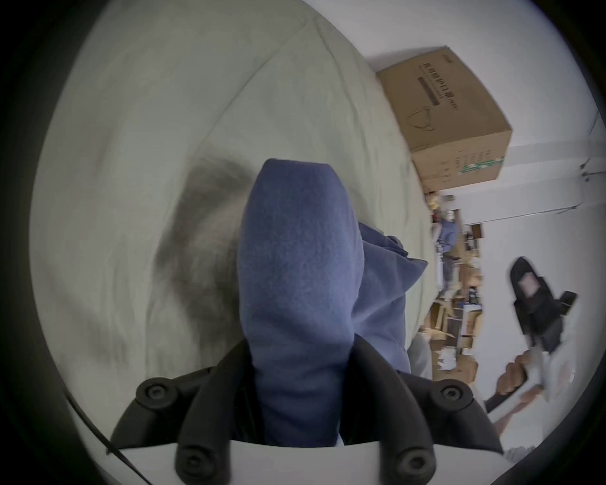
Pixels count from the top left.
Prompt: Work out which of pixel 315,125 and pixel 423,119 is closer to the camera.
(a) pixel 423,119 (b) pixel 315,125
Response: b

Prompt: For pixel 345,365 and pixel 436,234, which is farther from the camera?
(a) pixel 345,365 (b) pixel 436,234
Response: b

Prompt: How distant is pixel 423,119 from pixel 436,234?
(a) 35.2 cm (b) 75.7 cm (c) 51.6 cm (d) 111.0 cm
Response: c

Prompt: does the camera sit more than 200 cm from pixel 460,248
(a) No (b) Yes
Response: a

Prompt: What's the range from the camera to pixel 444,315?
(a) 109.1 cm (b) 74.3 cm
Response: a

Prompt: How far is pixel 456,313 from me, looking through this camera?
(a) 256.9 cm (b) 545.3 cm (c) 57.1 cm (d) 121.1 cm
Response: d

